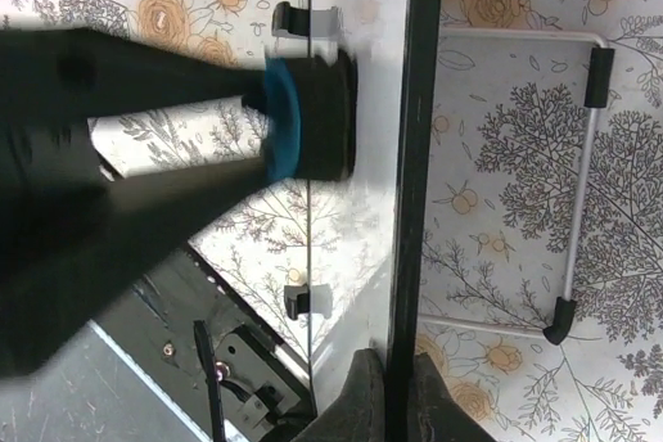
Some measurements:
Operator: Does the eraser @ (296, 99) lie on the left-hand or right-hand side of the gripper?
Robot: left
Operator: The eraser @ (296, 99): how far in front of the fingers, along the direction the hand points? (Unit: cm)
Robot: 5.5
